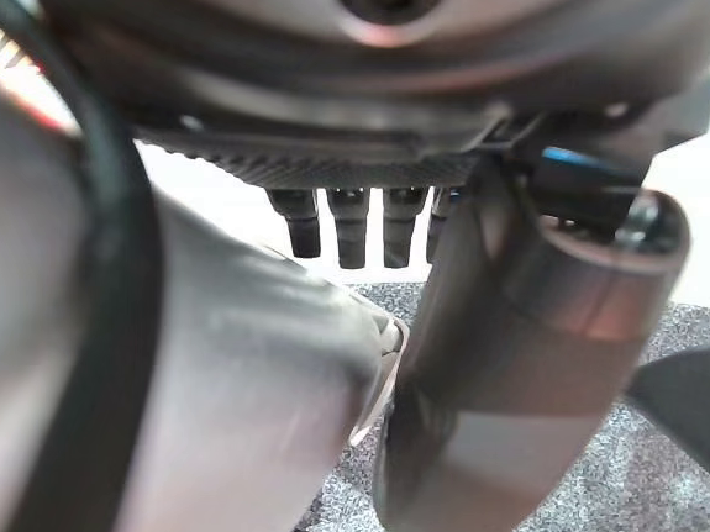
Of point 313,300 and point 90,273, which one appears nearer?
point 90,273

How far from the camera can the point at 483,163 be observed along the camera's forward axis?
6.3 centimetres

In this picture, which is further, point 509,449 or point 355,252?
point 355,252

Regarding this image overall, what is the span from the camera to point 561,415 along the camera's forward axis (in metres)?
0.064

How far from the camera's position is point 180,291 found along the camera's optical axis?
6.4 cm

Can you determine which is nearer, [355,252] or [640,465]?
[355,252]

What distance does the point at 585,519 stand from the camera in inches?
16.31

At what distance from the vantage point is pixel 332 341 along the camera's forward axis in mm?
106

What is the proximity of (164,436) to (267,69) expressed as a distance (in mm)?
57

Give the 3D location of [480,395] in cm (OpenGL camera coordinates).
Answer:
(2.4, -2.5, -6.8)

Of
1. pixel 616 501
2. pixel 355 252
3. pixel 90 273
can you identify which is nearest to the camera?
pixel 90 273

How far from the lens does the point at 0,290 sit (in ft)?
0.214

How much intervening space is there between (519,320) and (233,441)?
5.8cm

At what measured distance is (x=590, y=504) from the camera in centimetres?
41.5

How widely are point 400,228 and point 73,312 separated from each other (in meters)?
0.109

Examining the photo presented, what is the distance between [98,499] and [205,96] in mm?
58

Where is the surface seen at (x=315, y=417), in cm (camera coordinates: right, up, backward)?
(-1.0, -4.0, -9.8)

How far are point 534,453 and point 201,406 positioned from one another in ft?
0.208

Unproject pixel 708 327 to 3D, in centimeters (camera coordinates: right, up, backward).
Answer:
(49.2, -8.6, -48.6)

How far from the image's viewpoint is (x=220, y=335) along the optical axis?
2.83 inches

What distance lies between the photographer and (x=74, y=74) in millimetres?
53

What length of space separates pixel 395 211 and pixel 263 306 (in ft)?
0.230

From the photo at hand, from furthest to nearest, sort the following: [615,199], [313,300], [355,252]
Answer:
1. [355,252]
2. [313,300]
3. [615,199]
